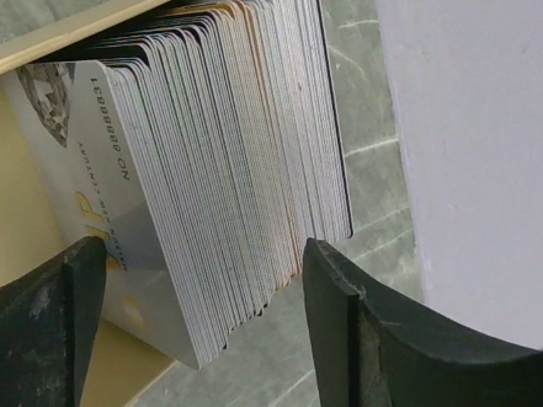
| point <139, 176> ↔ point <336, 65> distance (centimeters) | 16 |
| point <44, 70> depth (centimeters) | 13 |
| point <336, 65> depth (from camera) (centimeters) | 26 |
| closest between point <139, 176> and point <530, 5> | point <139, 176> |
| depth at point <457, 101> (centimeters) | 28 |
